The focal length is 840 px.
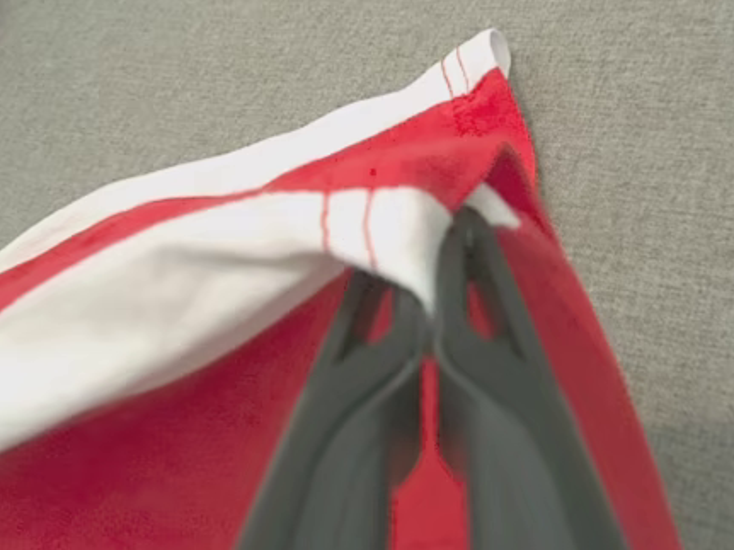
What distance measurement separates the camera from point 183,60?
0.33m

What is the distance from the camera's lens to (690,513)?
0.557 ft

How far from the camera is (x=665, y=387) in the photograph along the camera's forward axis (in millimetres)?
181

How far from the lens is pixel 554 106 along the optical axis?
0.23 m

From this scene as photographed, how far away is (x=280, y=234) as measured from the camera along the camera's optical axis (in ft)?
0.33

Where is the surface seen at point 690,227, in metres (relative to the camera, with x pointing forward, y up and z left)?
(0.192, 0.011, -0.075)

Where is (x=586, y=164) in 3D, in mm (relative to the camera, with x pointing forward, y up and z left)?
(213, 28, -57)

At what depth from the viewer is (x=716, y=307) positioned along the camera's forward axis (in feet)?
0.60

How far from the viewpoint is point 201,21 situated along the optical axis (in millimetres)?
337

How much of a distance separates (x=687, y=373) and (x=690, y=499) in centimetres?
2.5

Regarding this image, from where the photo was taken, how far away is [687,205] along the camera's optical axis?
19.5cm

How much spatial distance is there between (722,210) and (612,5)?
77 mm

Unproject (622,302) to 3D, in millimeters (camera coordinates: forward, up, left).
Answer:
(193, -6, -59)

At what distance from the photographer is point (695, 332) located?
18.2cm
